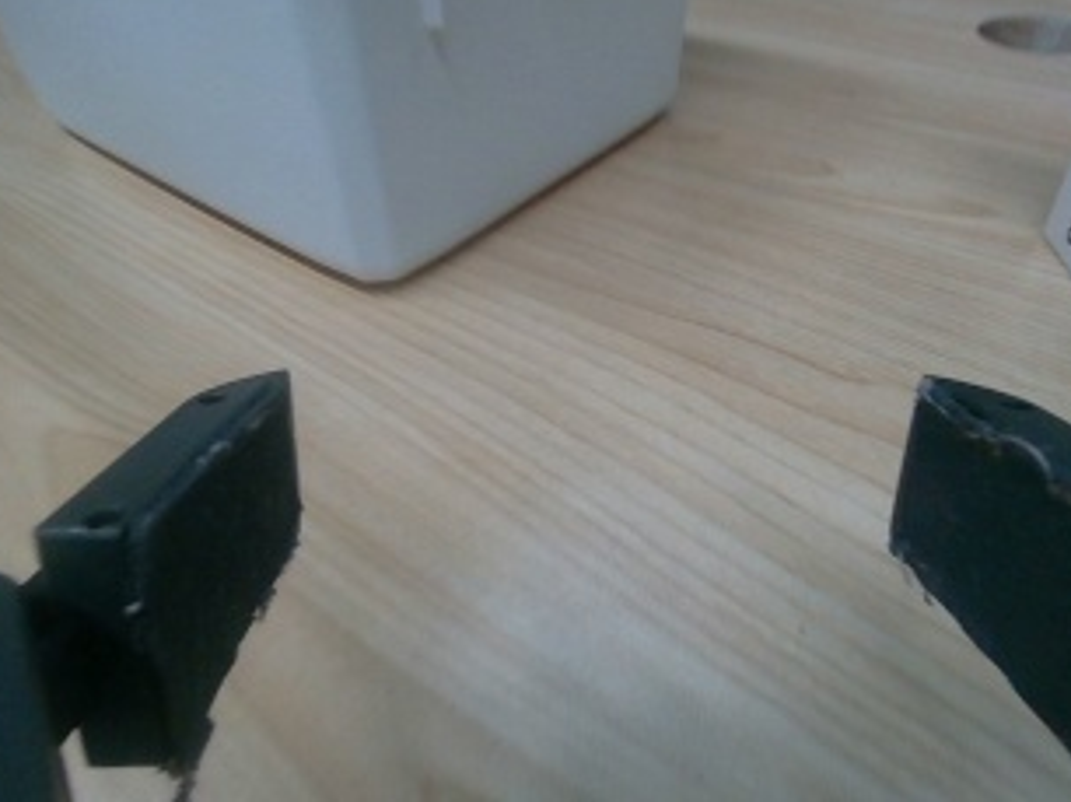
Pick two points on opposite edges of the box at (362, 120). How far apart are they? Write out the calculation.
Real span ≈ 22.1 cm
Opposite edges: (61, 120), (645, 120)
Apparent span = 645 - 61 = 584 px
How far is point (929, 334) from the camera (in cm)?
19.1
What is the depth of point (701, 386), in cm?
18.2
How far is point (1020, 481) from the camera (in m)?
0.075
